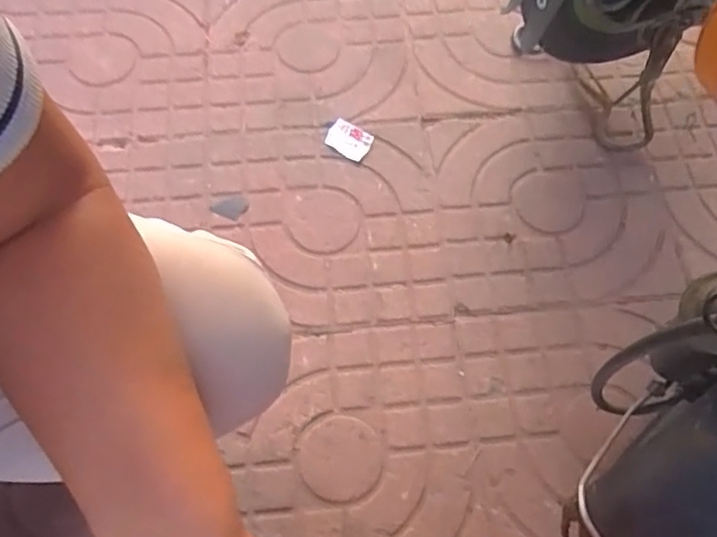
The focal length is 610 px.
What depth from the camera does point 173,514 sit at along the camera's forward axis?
273 millimetres

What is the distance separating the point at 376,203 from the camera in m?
0.796

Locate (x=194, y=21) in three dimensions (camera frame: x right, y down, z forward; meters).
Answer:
(-0.242, -0.366, 0.931)

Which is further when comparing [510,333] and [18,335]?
[510,333]

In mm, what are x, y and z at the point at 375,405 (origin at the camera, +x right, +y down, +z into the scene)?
(19, 154, 683)

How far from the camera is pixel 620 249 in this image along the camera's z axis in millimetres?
778

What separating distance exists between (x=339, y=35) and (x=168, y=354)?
0.738 metres

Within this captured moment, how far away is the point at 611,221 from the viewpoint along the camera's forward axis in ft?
2.605

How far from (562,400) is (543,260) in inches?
6.98

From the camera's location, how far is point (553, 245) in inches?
30.51

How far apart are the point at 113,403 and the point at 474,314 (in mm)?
520

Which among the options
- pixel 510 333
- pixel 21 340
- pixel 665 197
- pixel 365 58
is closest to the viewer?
pixel 21 340

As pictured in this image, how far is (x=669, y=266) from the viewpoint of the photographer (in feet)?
2.505

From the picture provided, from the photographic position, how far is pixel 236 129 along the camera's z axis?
847 mm

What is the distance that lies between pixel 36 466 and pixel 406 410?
15.53 inches

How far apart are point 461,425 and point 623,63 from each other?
1.901 feet

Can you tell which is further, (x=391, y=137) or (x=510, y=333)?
(x=391, y=137)

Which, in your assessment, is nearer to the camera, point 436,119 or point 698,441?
point 698,441

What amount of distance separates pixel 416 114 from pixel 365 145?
0.288ft

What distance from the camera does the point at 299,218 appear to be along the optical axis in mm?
785

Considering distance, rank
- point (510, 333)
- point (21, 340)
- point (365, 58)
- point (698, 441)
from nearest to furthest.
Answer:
point (21, 340)
point (698, 441)
point (510, 333)
point (365, 58)

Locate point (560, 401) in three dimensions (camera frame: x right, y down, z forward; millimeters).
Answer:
(230, 152, 690)

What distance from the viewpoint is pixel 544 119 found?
0.860 meters
